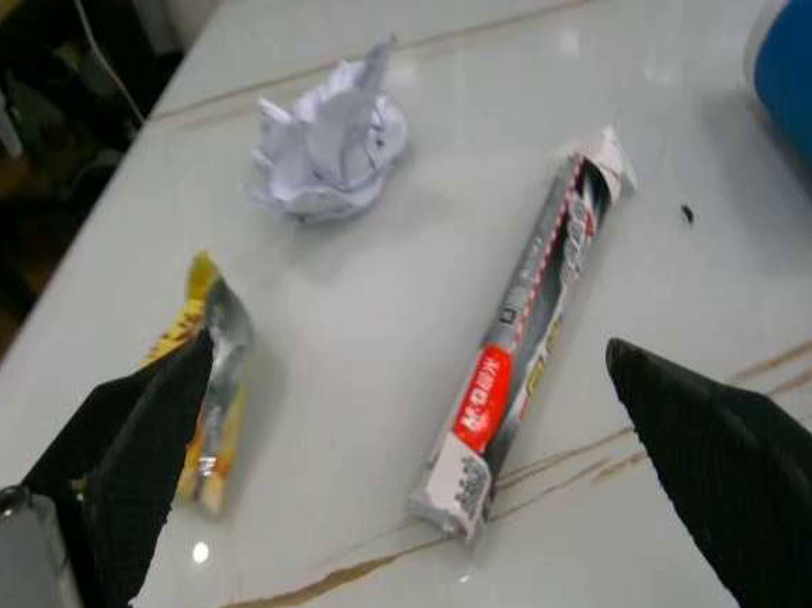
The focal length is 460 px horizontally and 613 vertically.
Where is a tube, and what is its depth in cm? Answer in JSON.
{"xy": [521, 358], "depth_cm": 20.8}
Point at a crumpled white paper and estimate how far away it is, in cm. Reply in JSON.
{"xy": [330, 134], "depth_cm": 29.0}
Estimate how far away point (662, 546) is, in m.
0.180
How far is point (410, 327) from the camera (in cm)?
26.5
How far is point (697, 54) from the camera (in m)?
0.333
